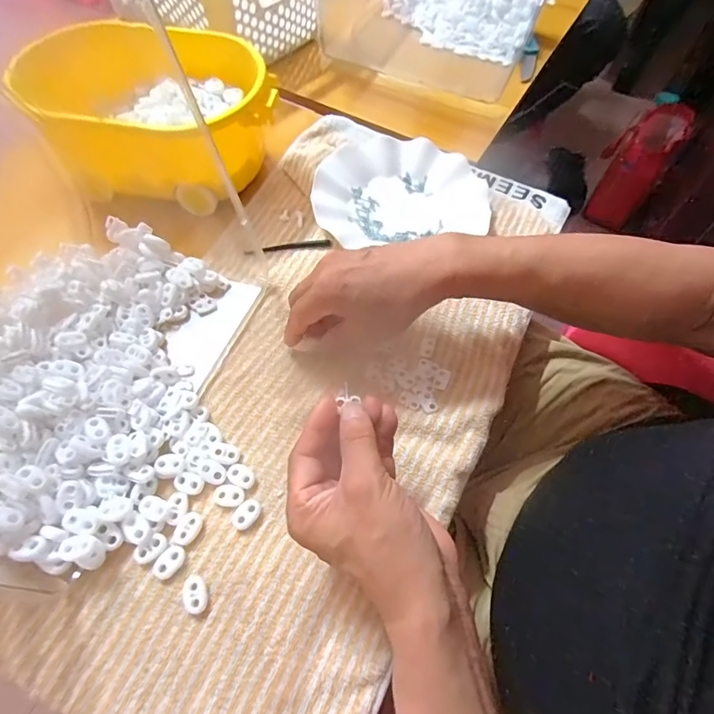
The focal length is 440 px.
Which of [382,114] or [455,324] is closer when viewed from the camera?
[455,324]

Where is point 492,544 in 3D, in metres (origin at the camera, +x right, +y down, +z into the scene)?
(0.111, 0.154, 0.361)

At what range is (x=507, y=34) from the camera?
65.2 centimetres

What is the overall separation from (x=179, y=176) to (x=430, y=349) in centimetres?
29.3

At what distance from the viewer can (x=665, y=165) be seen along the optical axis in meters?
1.017

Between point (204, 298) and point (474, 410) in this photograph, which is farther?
point (204, 298)

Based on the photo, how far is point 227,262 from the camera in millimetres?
433

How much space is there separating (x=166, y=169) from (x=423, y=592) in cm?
41.6

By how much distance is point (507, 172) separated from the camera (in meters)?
1.252

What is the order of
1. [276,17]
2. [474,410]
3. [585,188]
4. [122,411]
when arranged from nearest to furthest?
[122,411] → [474,410] → [276,17] → [585,188]

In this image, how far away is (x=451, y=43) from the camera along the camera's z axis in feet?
2.165

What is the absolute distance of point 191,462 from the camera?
1.099 feet

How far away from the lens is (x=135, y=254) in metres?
0.400

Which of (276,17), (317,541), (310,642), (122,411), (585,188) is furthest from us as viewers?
(585,188)

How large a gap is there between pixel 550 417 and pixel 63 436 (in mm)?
424

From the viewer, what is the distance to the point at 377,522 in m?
0.238

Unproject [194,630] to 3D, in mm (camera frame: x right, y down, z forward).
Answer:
(-107, 180, 291)

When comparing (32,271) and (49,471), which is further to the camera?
(32,271)

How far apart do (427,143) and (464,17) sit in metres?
0.305

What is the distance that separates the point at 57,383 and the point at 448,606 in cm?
30.4

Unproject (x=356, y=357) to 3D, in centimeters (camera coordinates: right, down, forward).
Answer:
(0.0, 0.0, 38.8)

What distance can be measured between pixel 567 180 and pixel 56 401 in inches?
52.11

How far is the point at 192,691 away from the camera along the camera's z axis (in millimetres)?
276
